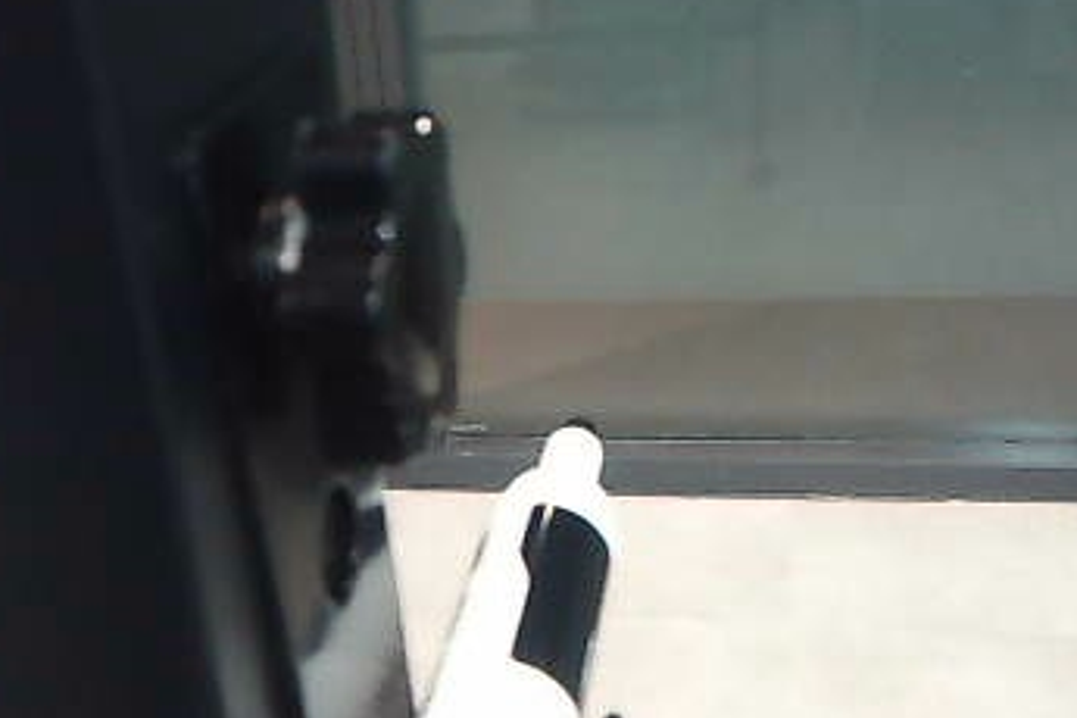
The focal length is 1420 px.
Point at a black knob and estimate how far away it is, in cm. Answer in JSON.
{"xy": [363, 245], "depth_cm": 8.5}
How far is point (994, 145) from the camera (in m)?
1.763
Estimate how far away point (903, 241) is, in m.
1.836
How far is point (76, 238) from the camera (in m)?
0.075
